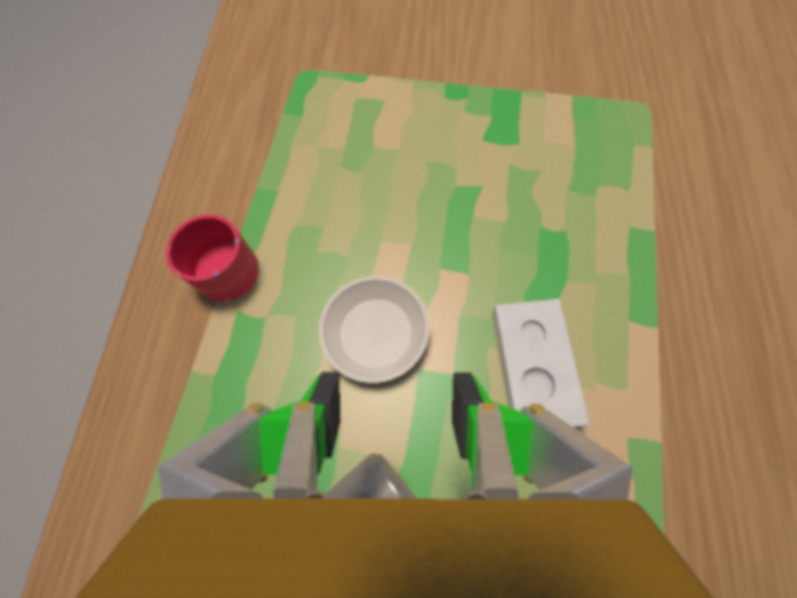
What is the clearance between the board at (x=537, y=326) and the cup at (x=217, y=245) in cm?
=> 18.5 cm
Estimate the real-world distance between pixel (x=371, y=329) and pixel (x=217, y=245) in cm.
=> 14.5 cm
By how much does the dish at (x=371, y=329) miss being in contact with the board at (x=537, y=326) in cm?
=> 4.8 cm
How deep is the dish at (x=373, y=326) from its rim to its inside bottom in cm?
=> 1.5 cm
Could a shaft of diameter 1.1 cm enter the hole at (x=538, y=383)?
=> yes
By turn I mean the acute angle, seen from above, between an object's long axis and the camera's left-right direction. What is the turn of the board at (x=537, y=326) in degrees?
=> 85 deg
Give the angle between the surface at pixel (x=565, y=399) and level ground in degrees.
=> 0 deg
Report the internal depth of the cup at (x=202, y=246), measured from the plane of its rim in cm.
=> 3.6 cm
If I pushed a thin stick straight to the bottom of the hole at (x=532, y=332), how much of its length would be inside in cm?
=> 0.5 cm
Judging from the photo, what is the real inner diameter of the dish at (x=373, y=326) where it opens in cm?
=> 7.3 cm
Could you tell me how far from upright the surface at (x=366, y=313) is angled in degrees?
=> 90 deg
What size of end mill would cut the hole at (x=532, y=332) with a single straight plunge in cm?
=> 1.8 cm
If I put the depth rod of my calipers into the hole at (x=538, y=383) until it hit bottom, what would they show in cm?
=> 0.9 cm
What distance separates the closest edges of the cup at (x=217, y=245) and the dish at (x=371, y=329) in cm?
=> 6.7 cm
